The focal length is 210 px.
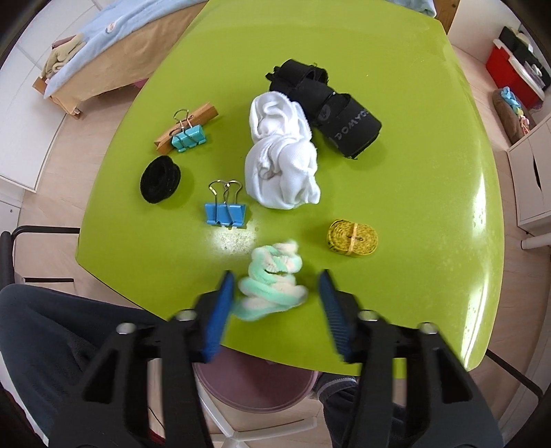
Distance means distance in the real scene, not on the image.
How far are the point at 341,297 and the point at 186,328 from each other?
68 millimetres

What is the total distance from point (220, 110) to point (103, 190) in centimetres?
14.6

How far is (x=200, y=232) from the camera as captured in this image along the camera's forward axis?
0.14 metres

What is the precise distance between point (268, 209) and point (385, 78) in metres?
0.17

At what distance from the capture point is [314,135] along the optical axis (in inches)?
5.73

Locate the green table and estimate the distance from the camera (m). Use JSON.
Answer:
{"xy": [413, 207], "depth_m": 0.126}

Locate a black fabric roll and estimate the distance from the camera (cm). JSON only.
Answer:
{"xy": [331, 110], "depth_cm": 11.9}

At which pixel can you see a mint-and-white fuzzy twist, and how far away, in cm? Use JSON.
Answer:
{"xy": [272, 279], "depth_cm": 10.1}

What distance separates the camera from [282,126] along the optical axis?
114 mm

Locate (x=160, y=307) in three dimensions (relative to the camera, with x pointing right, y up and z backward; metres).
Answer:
(-0.086, -0.064, -0.134)

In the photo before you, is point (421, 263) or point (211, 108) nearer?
point (421, 263)

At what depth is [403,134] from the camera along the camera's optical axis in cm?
13.7

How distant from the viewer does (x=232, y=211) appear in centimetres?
13.1

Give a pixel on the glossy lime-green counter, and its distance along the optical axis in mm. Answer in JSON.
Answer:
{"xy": [413, 179], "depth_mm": 130}

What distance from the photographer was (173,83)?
18.2 centimetres

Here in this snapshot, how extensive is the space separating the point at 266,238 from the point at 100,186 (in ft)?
0.63

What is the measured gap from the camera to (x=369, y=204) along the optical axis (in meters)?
0.13

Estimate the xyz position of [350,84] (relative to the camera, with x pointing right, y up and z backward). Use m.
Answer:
(0.067, 0.125, -0.152)

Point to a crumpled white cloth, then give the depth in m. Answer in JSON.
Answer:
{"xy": [281, 165], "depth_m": 0.107}

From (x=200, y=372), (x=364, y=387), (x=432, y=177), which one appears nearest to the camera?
(x=364, y=387)

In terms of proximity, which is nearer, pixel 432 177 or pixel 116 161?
pixel 432 177

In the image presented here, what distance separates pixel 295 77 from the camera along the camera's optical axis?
0.348ft
